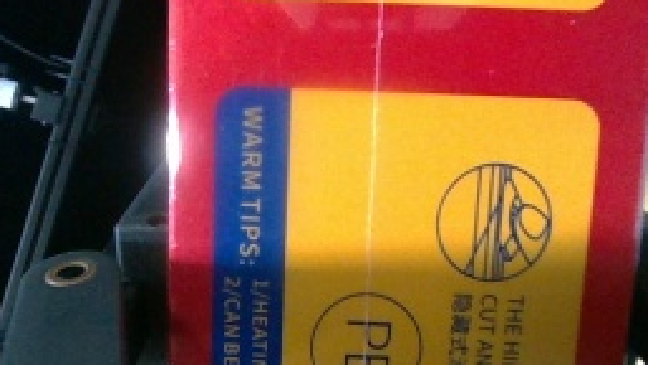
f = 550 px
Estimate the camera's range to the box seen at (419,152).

2.6 in from the camera.

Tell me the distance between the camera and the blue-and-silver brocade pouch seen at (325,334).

I don't see the blue-and-silver brocade pouch anywhere in the frame.

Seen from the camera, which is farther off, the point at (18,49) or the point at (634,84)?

Farther: the point at (18,49)

